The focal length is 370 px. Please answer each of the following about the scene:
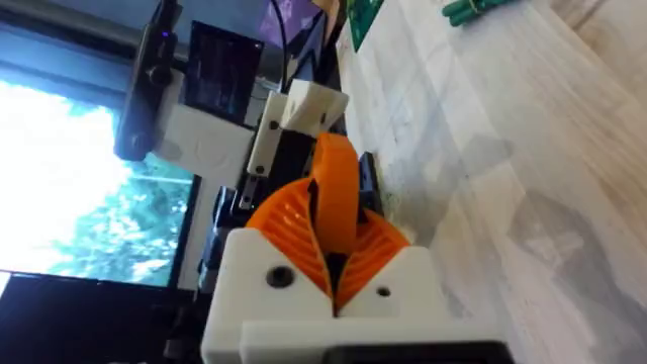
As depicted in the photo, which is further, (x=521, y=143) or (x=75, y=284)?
(x=75, y=284)

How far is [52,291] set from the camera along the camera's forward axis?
1572mm

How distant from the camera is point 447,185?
1.218ft

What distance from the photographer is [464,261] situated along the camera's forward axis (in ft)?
1.064

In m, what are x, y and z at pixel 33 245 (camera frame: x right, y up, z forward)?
(-2.100, -0.491, 2.637)

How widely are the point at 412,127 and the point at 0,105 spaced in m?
3.253

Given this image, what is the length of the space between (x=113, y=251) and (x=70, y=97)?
3.877ft

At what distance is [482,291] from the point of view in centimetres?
29.7

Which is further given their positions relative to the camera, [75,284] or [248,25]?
[248,25]

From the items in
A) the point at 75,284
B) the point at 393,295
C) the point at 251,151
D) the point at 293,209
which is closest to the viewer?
the point at 393,295

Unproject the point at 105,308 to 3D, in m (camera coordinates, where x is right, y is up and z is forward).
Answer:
(-0.961, -0.573, 1.597)

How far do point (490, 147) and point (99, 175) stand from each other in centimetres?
309.8

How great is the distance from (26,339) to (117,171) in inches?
63.39

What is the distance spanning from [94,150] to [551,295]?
318.5cm

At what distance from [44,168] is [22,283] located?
1.483 metres

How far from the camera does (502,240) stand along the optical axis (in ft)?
0.948

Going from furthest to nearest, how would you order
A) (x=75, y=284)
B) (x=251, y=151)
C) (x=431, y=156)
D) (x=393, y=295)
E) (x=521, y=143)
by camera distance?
(x=75, y=284), (x=431, y=156), (x=251, y=151), (x=521, y=143), (x=393, y=295)

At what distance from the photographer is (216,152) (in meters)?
0.340

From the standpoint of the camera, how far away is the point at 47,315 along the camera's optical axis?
1508 mm

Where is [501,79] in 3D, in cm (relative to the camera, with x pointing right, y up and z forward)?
(15.5, 8.7, 33.0)

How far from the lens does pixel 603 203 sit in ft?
0.730

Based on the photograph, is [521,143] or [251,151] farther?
[251,151]

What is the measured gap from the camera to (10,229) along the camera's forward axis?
257.6 cm
